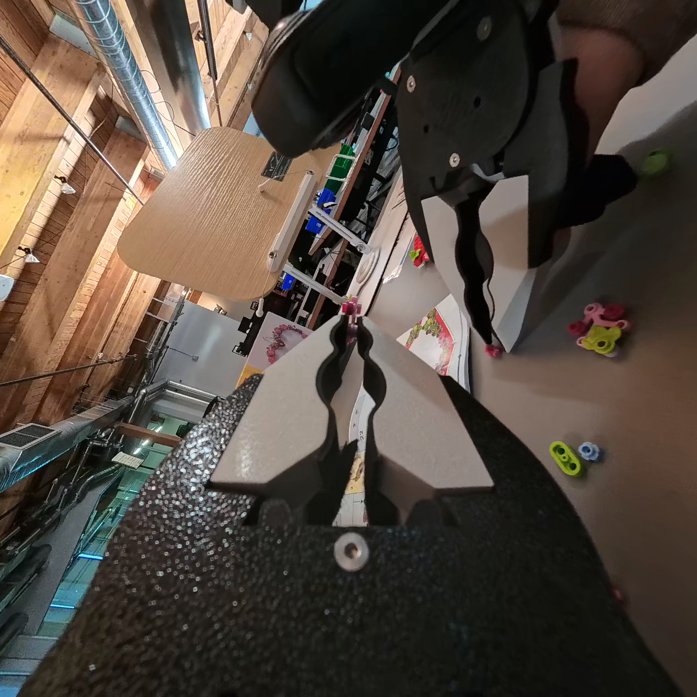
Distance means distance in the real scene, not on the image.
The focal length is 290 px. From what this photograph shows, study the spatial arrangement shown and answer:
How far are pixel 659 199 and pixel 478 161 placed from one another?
96 mm

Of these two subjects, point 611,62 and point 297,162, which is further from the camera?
point 297,162

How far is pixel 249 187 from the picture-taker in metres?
0.505

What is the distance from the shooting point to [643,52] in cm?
11.3

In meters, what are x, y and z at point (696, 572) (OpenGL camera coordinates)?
(0.109, -0.070, -0.091)

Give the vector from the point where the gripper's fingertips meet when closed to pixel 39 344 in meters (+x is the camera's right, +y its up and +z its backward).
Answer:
(-3.810, 0.032, -3.456)

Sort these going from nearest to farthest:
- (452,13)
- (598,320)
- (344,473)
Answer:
(452,13) → (598,320) → (344,473)

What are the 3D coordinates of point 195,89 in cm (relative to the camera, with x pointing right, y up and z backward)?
(-170.7, 288.6, -326.3)

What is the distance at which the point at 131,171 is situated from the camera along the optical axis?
3786 millimetres

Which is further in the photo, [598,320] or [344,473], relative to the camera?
[344,473]

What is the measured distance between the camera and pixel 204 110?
362.1cm

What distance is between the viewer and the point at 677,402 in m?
0.110

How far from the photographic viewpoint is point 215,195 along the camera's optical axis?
0.489 metres

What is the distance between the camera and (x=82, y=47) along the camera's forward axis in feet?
8.495

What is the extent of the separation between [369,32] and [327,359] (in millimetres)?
101

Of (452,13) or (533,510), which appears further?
(452,13)

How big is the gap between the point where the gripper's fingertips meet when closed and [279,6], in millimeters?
703

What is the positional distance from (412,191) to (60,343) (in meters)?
6.028

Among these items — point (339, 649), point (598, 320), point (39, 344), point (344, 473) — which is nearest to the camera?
point (339, 649)

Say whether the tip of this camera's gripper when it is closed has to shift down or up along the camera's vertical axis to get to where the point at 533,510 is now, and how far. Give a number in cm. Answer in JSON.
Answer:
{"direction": "down", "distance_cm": 4.8}

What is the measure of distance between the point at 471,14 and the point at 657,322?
14.2cm

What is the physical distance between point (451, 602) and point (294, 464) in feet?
0.126

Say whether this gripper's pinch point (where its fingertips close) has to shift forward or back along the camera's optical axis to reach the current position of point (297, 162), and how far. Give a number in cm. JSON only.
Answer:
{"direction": "forward", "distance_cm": 39.1}

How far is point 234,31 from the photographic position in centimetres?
497.6

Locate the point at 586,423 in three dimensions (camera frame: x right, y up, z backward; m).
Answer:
(0.109, -0.034, -0.134)

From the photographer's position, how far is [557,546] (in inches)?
2.13

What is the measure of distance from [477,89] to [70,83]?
4.192m
